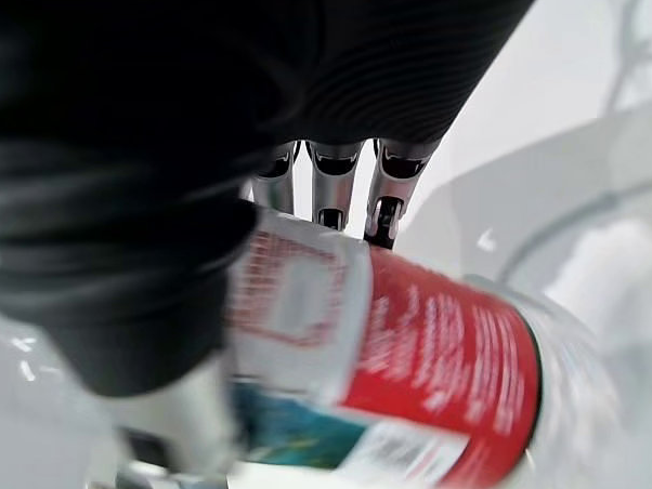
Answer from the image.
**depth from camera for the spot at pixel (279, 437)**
7.4 cm

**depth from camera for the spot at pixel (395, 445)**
7.9 cm

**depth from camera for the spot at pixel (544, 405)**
10.0 cm

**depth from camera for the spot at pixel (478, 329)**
9.5 cm

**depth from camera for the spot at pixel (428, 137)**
8.7 cm

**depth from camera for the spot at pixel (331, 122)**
7.2 cm

